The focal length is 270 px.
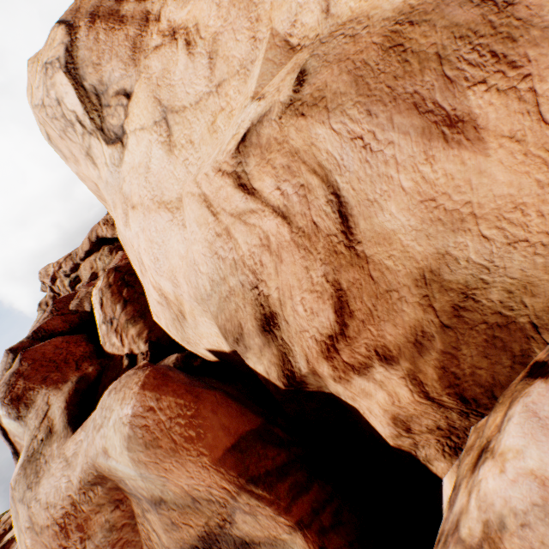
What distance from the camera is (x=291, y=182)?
3.25 metres

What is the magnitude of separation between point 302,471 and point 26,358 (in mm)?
9901

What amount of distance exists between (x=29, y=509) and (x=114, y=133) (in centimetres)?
789

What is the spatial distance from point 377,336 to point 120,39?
8.20 m

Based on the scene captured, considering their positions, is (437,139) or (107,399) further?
(107,399)

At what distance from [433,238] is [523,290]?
0.91 metres

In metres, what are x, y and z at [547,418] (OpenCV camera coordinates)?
(1.84, 0.97, 1.85)

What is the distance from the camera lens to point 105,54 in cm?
638

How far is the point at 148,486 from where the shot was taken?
3.91 metres

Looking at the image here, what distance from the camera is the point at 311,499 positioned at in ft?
11.2

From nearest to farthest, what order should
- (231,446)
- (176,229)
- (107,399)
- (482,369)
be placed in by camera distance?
(482,369) → (231,446) → (107,399) → (176,229)

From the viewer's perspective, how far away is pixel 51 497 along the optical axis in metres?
4.99

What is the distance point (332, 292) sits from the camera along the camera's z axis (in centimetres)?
318

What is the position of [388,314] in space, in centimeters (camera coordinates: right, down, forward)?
(123, 43, 296)

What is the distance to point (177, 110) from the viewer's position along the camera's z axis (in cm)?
509

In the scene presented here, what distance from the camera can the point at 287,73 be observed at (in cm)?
359

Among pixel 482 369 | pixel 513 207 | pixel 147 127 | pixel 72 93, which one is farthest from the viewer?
pixel 72 93

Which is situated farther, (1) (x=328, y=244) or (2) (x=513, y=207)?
(1) (x=328, y=244)

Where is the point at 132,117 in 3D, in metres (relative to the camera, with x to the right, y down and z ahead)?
(-3.08, -3.42, 5.96)

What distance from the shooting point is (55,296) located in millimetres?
34250

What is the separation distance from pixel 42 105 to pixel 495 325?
1138cm

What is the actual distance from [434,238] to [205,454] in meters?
3.71

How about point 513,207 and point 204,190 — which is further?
point 204,190
